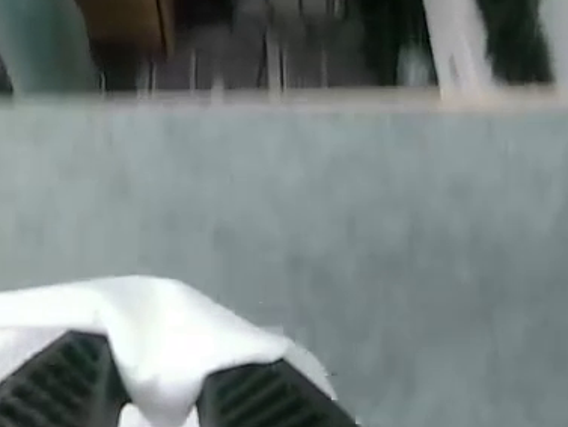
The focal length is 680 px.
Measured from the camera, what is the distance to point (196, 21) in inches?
46.04

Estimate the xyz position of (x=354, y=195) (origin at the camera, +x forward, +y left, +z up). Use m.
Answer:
(0.318, -0.032, 0.008)

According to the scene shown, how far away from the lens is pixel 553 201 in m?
0.320

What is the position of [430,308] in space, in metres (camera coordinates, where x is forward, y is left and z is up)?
(0.296, -0.061, -0.040)

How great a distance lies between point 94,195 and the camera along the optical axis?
0.313m

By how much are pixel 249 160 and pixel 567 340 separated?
0.504 ft

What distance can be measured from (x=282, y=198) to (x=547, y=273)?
0.116 metres

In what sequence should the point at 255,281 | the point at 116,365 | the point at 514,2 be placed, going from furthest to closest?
the point at 514,2 > the point at 255,281 > the point at 116,365

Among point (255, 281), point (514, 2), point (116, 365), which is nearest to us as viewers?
point (116, 365)

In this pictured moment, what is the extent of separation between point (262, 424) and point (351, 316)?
195 millimetres

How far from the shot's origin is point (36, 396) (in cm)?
9.9

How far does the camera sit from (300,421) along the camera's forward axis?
0.330 feet

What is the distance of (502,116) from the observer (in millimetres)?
339

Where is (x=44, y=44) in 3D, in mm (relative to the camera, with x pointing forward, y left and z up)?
(843, 303, 214)

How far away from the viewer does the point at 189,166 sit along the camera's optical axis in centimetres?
32.2

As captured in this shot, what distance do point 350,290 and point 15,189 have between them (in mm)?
162

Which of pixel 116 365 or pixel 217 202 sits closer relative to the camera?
pixel 116 365

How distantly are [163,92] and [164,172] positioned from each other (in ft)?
2.692

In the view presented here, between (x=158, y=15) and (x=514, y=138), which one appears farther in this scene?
(x=158, y=15)

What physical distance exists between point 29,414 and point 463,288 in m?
0.234

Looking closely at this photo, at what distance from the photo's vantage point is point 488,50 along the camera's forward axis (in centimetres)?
101.3

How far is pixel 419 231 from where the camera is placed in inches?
12.25
